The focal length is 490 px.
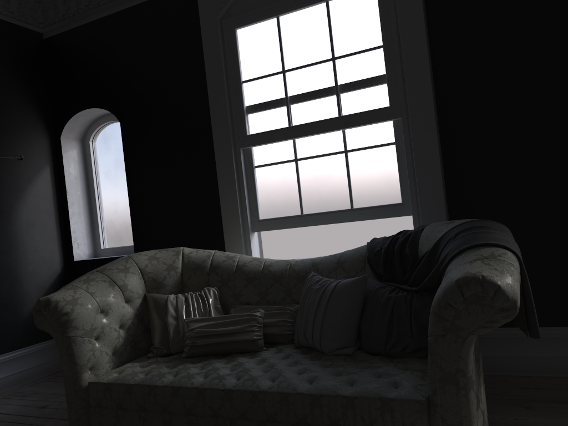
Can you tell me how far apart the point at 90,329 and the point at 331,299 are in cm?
151

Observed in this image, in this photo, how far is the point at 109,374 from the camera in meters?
2.98

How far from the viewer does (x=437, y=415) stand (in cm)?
205

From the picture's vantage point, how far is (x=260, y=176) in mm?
4187

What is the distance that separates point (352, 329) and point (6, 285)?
3459mm

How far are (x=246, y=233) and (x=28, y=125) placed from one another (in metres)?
2.62

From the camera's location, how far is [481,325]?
1955 mm

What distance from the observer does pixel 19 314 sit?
4667 mm

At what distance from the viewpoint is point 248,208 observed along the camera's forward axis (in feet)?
13.7

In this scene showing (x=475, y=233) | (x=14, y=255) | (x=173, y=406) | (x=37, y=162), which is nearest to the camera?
(x=475, y=233)

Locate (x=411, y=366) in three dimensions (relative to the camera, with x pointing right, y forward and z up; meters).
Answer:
(0.64, 2.47, -0.72)

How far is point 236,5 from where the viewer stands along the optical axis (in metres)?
4.14

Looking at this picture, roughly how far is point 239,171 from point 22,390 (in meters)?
2.78

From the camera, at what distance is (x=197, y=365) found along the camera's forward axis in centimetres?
291

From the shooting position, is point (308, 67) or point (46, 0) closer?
point (308, 67)

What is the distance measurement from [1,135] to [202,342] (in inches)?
124

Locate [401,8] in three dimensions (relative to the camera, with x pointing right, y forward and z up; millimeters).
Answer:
(841, 3527, 1536)

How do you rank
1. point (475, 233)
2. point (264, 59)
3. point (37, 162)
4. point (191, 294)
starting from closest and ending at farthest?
1. point (475, 233)
2. point (191, 294)
3. point (264, 59)
4. point (37, 162)

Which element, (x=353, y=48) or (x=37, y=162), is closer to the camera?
(x=353, y=48)

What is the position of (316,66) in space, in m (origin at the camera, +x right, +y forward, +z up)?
(0.26, 3.88, 1.23)

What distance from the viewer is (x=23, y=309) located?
471 centimetres

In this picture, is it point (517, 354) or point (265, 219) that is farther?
point (265, 219)

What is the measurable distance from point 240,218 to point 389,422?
7.79ft
